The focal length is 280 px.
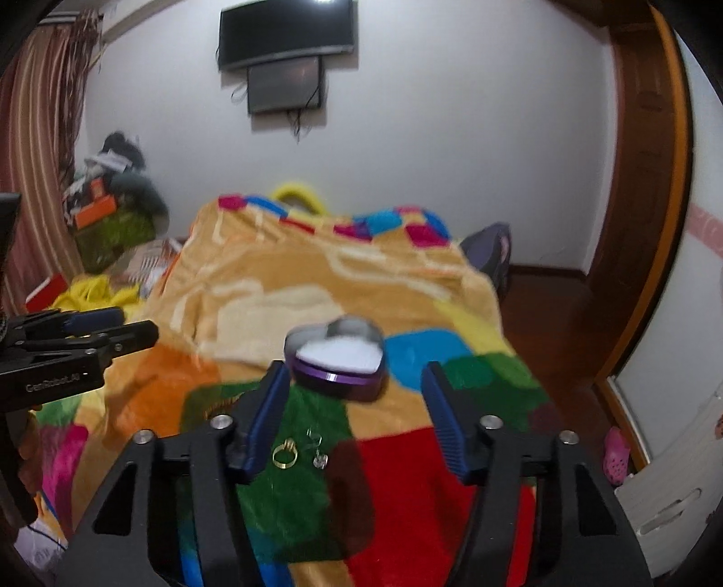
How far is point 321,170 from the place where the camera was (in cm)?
138.5

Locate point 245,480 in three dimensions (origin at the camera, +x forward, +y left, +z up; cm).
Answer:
(6.1, 3.0, -5.0)

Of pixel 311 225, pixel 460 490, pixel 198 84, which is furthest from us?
pixel 198 84

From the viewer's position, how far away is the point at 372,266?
1.563 ft

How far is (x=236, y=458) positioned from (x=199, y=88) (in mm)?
1833

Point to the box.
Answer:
(337, 361)

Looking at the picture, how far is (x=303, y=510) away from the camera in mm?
147

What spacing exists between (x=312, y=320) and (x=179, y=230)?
1737 mm

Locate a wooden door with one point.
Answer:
(642, 158)

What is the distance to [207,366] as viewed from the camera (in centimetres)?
26.8

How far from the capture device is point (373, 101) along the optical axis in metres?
1.163

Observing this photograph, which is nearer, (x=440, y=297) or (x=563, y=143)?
(x=440, y=297)

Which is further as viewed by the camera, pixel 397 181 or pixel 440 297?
pixel 397 181

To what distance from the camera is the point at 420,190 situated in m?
1.419

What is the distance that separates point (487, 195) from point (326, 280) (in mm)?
1400

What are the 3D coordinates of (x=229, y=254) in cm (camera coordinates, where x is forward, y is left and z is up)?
(58.3, 27.7, 9.9)

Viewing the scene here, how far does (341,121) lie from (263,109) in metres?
0.416

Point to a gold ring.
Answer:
(285, 454)

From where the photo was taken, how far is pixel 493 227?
4.391 ft

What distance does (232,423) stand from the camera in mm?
71

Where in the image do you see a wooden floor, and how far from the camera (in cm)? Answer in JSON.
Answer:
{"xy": [542, 307], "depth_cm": 137.3}
